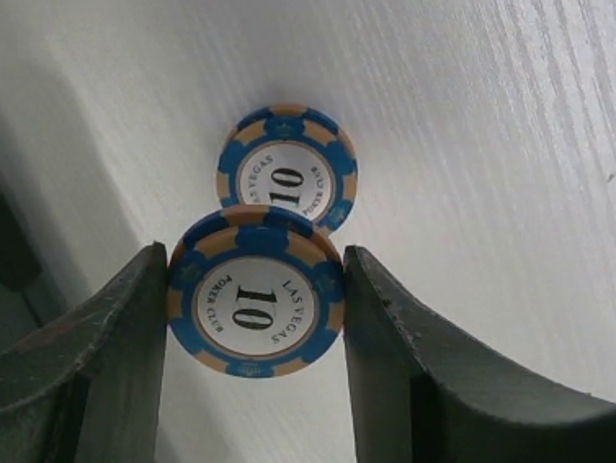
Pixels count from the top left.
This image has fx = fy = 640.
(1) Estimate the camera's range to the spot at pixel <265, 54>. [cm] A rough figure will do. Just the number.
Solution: 17
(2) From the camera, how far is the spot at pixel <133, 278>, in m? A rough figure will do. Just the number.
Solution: 0.12
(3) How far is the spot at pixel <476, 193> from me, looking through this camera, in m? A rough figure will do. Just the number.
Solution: 0.18
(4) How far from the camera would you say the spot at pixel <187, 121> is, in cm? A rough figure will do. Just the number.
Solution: 18
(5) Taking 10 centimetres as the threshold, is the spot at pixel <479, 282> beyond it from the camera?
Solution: yes
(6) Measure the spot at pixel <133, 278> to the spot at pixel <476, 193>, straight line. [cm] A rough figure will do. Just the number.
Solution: 10
